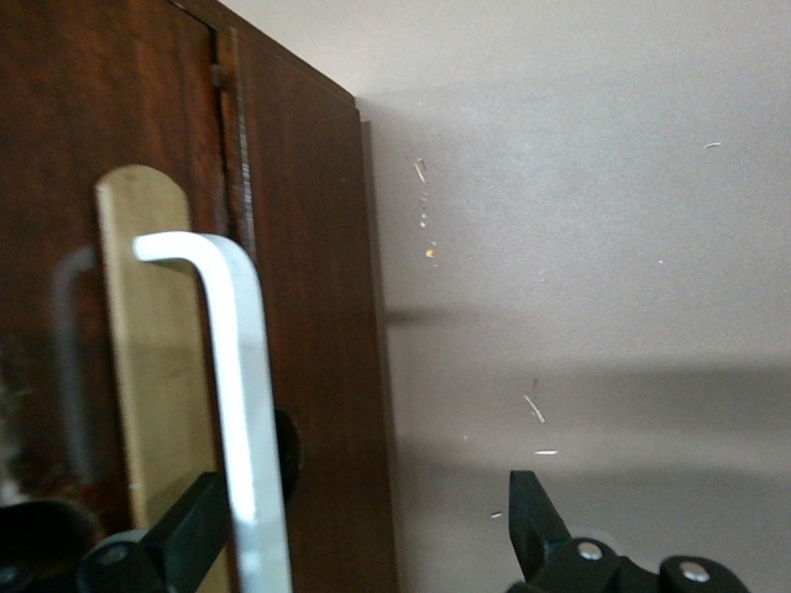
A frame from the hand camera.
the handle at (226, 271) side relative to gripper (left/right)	Left.
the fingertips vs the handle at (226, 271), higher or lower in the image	Lower.
